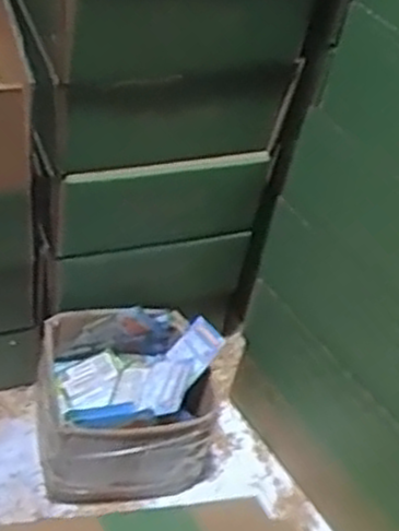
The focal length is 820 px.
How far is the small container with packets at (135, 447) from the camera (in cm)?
75.1
